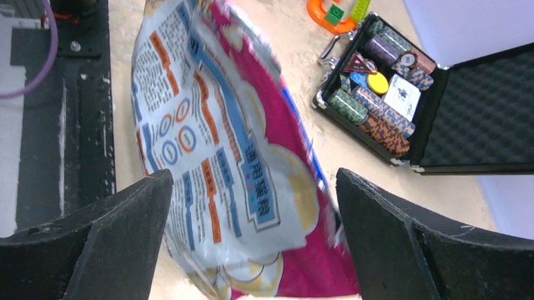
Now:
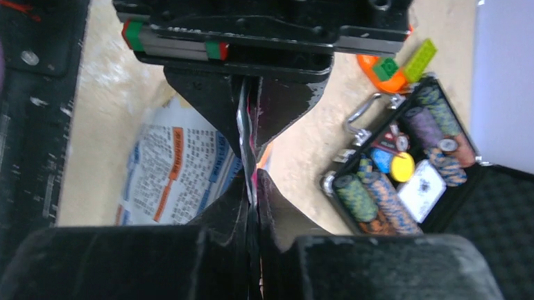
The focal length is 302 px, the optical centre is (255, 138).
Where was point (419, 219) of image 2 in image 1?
[409, 119]
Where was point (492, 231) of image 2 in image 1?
[468, 103]
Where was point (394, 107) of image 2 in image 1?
[351, 39]
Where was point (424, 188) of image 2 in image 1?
[403, 95]
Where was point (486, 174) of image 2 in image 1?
[450, 74]
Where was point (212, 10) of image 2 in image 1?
moved
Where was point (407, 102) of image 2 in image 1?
[360, 34]
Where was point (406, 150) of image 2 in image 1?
[375, 70]
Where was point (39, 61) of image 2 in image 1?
[81, 48]
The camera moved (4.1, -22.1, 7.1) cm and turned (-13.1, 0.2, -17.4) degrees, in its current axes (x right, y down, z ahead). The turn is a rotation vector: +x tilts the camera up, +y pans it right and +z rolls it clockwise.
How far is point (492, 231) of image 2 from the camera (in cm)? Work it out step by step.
Same point in image 1: (468, 103)
Lens distortion: small
Corrected for the turn = (468, 103) rotated by (13.1, -0.2, 17.4) degrees = (484, 100)
Shift in y = 100 - 231 = -131 px
Pixels from centre = 100 - 138 = -38 px
Depth = (focal length × move down - pixels from centre × move ahead) / shift = (302 × (-22.1) - (-38) × 7.1) / (-131) = (-6674.2 - (-269.8)) / (-131) = -6404.4 / (-131) = 48.9 cm
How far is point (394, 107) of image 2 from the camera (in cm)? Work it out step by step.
Same point in image 1: (351, 39)
Lens distortion: small
Corrected for the turn = (351, 39) rotated by (13.1, -0.2, 17.4) degrees = (398, -6)
Shift in y = -6 - 107 = -113 px
Pixels from centre = -6 - 138 = -144 px
Depth = (focal length × move down - pixels from centre × move ahead) / shift = (302 × (-22.1) - (-144) × 7.1) / (-113) = (-6674.2 - (-1022.4)) / (-113) = -5651.8 / (-113) = 50.0 cm
